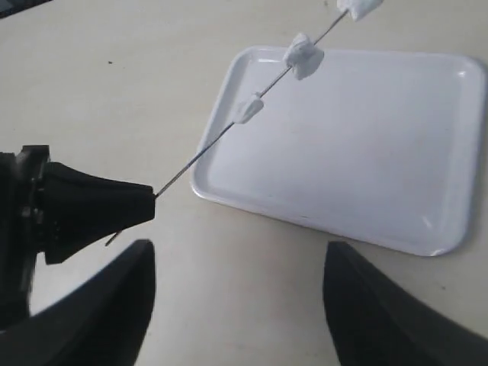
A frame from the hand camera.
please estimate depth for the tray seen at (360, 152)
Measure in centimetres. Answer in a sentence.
The tray seen at (360, 152) has a depth from the camera of 35.8cm.
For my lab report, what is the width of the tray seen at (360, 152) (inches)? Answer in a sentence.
Measured across, the tray seen at (360, 152) comes to 9.1in.
